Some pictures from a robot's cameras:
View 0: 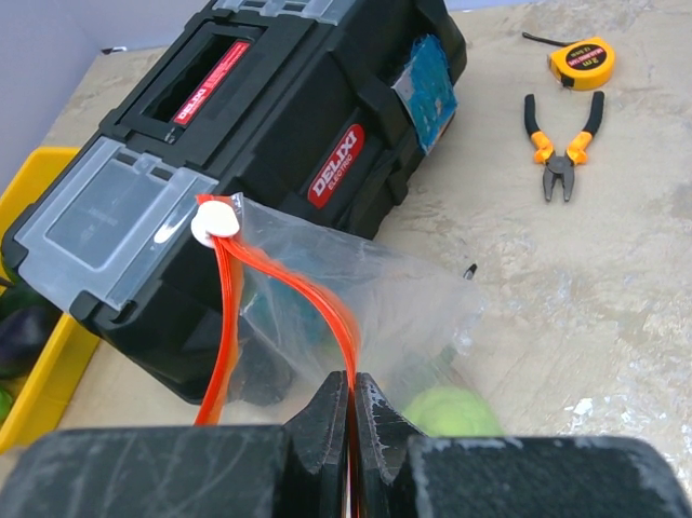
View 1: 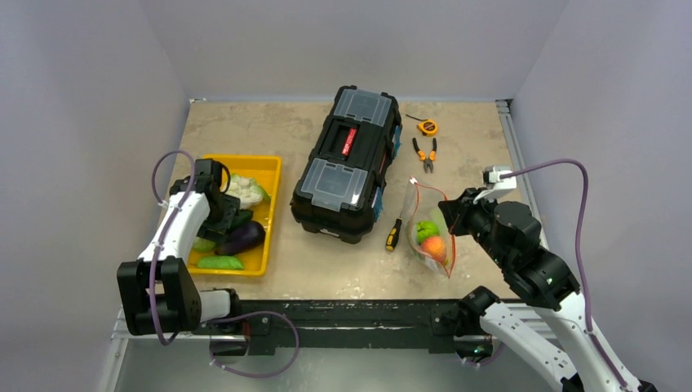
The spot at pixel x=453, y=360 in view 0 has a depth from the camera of 411 mm.
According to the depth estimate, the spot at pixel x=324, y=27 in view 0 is 353 mm from the camera.
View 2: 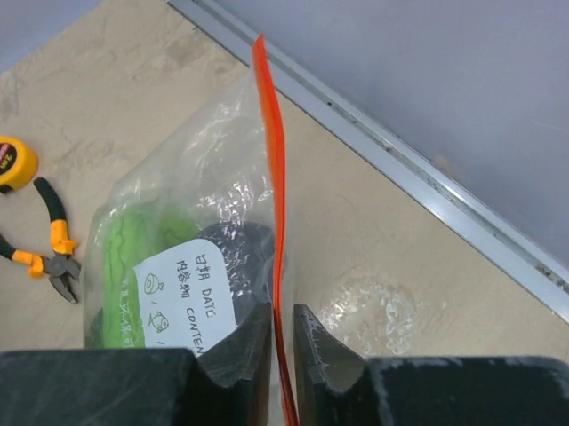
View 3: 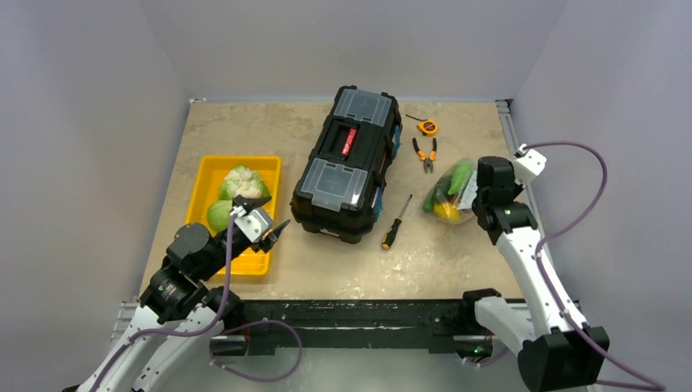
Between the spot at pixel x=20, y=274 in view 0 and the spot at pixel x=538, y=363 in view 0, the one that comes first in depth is the spot at pixel x=20, y=274 in view 0.
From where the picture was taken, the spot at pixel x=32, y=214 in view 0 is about 358 mm away.
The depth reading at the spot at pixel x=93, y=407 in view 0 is 516 mm.
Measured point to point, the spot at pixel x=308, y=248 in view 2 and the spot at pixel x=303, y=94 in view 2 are 180 mm apart.
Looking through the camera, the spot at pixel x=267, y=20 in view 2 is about 467 mm away.
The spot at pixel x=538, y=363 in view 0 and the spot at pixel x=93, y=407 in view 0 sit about 463 mm from each other.
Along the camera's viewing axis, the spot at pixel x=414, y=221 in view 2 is 352 mm out.
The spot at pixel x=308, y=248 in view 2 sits 352 mm from the camera.
